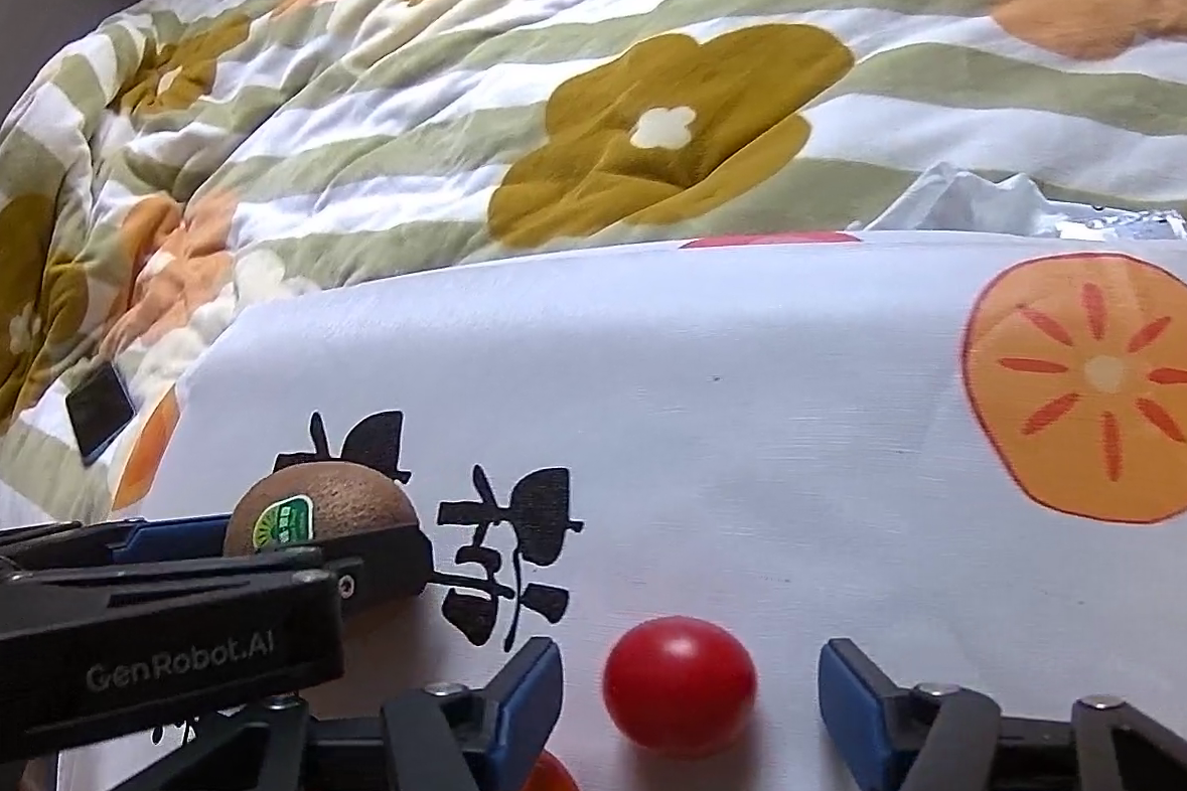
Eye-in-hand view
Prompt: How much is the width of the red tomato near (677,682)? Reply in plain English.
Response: 0.033 m or so.

